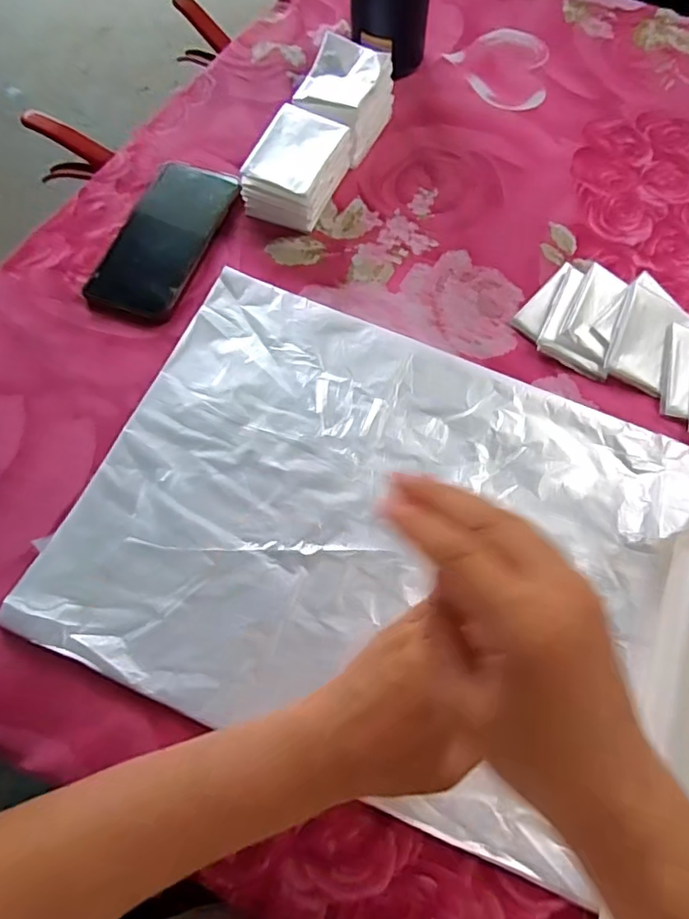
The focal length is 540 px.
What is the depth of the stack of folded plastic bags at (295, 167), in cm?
47.4
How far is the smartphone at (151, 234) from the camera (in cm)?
46.9
